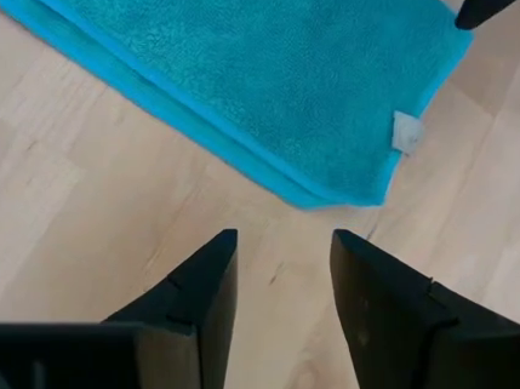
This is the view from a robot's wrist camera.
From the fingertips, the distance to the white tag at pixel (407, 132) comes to 15.6cm.
